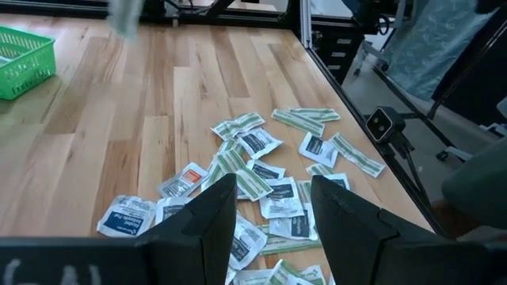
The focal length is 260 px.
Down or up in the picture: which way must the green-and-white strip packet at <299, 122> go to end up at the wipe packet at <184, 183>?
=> Down.
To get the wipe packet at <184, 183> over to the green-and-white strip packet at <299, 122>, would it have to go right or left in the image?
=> Right.
